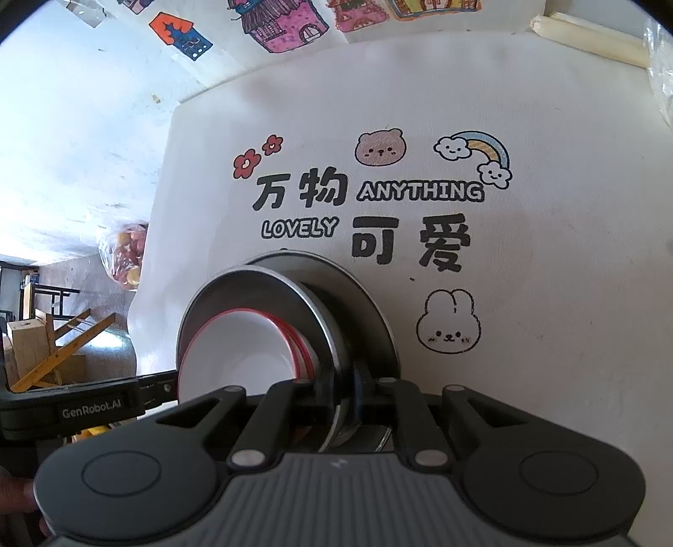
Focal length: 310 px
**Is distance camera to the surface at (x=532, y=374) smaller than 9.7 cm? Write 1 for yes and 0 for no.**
0

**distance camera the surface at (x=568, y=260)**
15.8 cm

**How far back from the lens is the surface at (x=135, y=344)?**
30.0 cm

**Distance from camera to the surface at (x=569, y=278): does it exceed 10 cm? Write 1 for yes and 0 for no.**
1

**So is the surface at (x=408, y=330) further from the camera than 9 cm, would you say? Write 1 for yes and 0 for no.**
1

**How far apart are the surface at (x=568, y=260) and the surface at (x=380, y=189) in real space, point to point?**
13.8 cm

